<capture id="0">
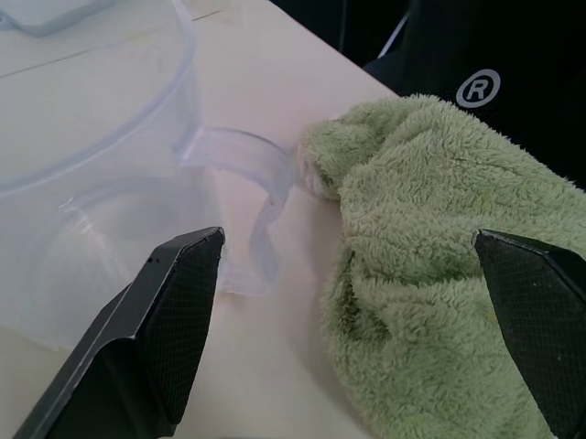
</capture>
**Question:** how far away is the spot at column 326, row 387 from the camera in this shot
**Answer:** approx. 14.4 centimetres

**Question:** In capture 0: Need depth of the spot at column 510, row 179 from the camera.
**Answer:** approx. 13.3 centimetres

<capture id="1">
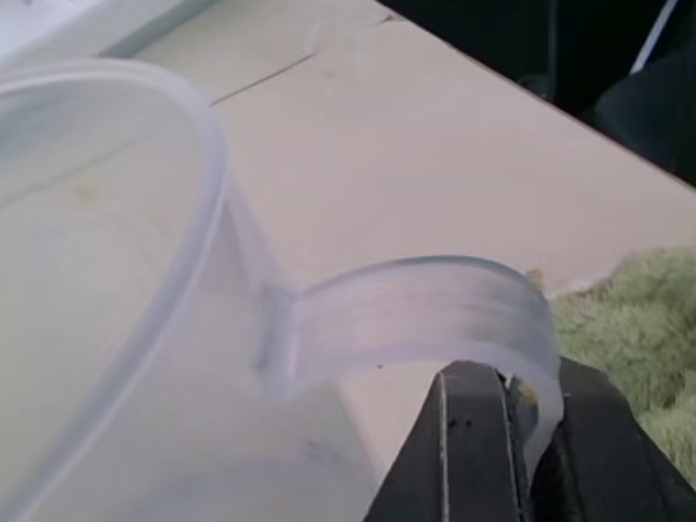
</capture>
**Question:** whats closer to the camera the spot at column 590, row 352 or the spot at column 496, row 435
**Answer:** the spot at column 496, row 435

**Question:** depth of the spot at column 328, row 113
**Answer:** approx. 29.4 centimetres

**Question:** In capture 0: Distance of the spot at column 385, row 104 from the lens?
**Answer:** approx. 17.8 centimetres

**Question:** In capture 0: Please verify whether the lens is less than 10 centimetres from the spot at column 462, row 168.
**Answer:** no

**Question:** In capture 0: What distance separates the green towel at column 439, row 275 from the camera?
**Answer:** approx. 12.3 centimetres

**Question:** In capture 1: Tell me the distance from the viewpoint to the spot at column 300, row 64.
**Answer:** approx. 32.5 centimetres

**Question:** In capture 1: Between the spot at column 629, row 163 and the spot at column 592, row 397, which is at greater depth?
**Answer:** the spot at column 629, row 163

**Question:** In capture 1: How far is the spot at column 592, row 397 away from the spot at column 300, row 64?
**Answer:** approx. 27.3 centimetres

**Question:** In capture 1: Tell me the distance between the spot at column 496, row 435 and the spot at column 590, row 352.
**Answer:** approx. 9.7 centimetres

